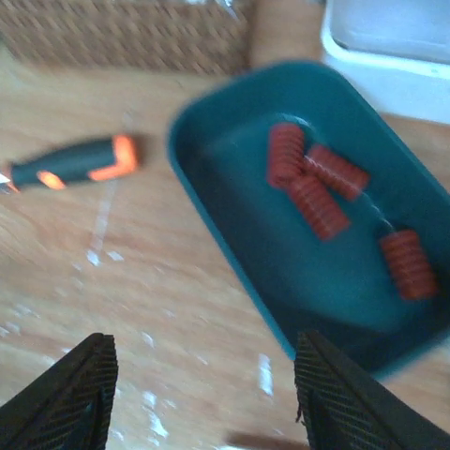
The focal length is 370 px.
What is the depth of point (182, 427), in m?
0.270
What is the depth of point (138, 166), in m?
0.350
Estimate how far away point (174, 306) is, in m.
0.302
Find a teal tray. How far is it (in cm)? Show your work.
Position in the image: (332, 288)
Opposite edges: (244, 77), (422, 351)
Span in pixels = sqrt((422 - 244)**2 + (351 - 77)**2) = 327 px
Physical span ~ 24.0 cm
Distance = focal length * physical span / span in pixels = 370 * 24.0 / 327 = 27.2 cm
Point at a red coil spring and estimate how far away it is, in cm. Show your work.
Position in the image: (323, 215)
Opposite edges: (297, 178), (337, 234)
Span in pixels = sqrt((337 - 297)**2 + (234 - 178)**2) = 69 px
Physical span ~ 5.7 cm
Distance = focal length * physical span / span in pixels = 370 * 5.7 / 69 = 30.6 cm
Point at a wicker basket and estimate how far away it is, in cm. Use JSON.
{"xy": [161, 35], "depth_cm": 33.5}
